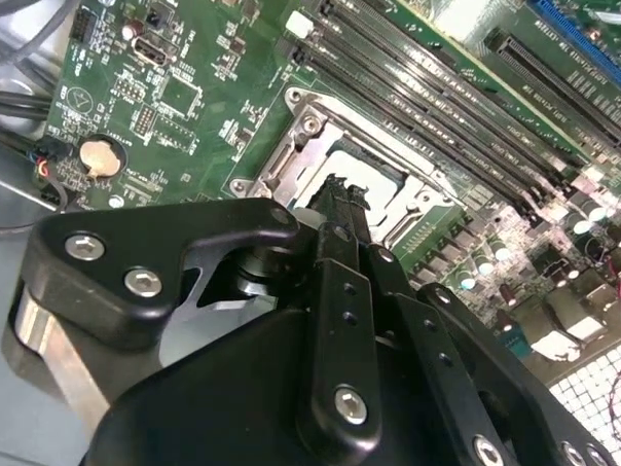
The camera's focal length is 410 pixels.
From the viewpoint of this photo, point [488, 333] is 108 mm away.
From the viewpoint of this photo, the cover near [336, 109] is 186 mm away.
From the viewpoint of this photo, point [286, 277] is 112 mm away.
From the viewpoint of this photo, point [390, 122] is 189 mm away.
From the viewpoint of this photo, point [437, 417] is 70 mm away.
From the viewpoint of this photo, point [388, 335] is 96 mm away.
